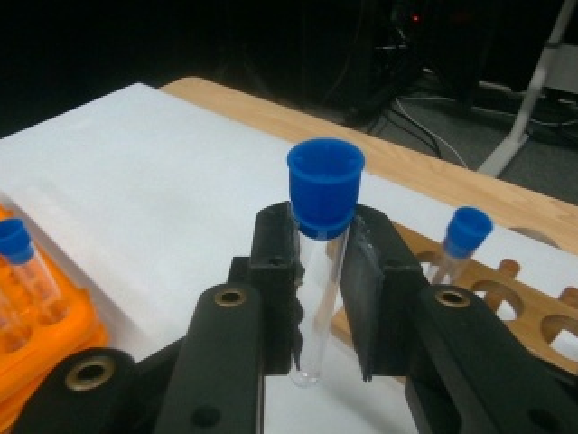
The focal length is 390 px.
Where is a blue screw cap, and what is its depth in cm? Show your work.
Location: (470, 228)
Opposite edges: (456, 255), (478, 210)
Size in the image = √((478 − 456)² + (255 − 210)²) = 50 px
True size ≈ 2.2 cm
Distance = focal length × true size ÷ size in the image = 390 × 2.2 ÷ 50 = 17.2 cm
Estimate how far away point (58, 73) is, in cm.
104.4
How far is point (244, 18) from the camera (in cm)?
151.4
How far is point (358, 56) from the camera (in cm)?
151.0
